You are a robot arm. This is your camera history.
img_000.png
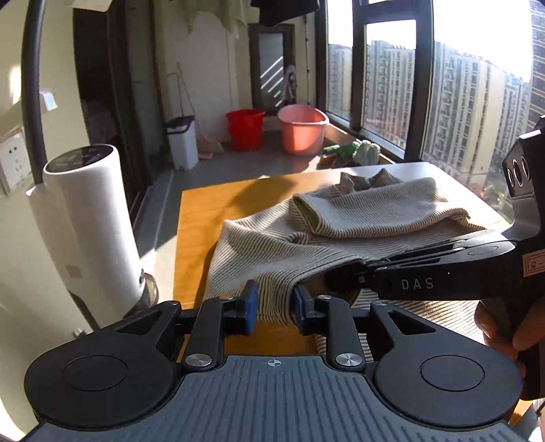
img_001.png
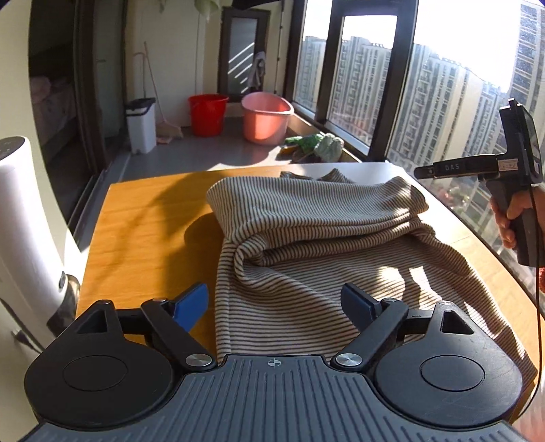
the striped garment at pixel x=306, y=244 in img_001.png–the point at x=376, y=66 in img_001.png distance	146.4 cm.
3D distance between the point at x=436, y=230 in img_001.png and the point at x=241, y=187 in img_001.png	32.1 cm.
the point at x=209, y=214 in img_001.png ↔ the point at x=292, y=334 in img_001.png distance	19.7 cm.
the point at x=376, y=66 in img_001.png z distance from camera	120.7 cm.
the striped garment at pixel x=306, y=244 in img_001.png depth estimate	26.0 cm.
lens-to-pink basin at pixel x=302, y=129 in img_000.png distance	185.8 cm.
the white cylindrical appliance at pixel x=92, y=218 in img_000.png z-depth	24.5 cm.
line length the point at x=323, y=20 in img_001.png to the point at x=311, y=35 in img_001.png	23.5 cm.
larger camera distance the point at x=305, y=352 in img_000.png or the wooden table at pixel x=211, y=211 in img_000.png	The wooden table at pixel x=211, y=211 in img_000.png.
